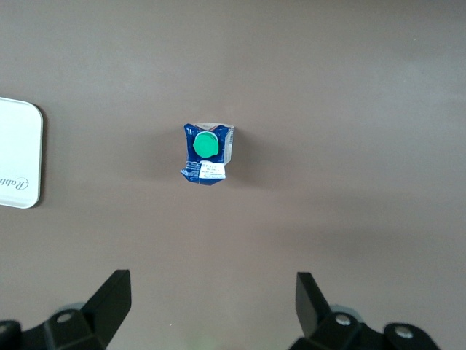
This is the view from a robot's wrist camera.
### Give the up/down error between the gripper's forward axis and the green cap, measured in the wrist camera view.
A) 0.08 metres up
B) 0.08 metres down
A

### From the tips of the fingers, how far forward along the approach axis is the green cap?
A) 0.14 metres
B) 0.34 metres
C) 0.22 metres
C

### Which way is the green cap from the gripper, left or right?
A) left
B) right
A

